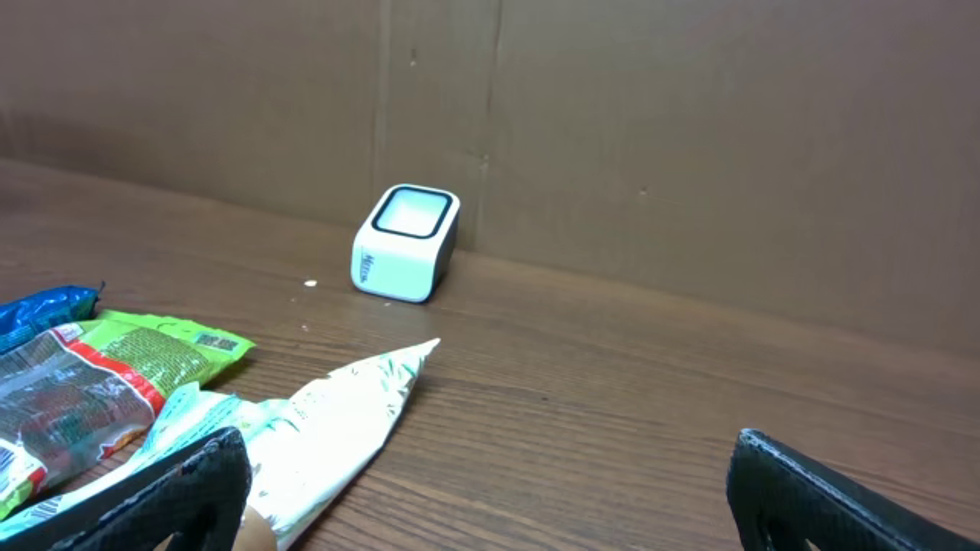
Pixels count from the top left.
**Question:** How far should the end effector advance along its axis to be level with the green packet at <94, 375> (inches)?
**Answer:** 7.4

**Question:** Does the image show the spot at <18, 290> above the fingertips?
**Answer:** yes

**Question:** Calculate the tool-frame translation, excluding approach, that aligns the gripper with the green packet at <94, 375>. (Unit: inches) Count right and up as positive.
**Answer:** [-10.0, -4.8]

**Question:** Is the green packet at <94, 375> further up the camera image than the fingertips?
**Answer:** yes

